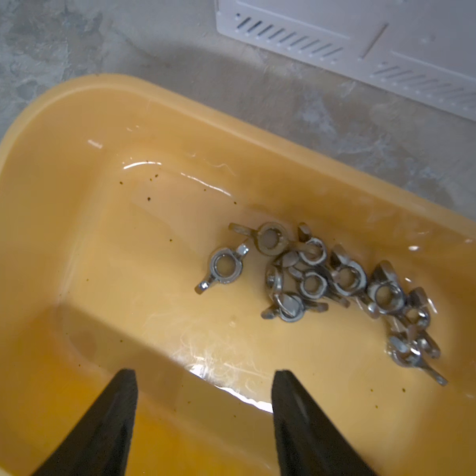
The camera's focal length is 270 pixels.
| left-right and up-down from the tool axis to the box at (13,247) (centimeters; positive means left and up) | [+10, +2] |
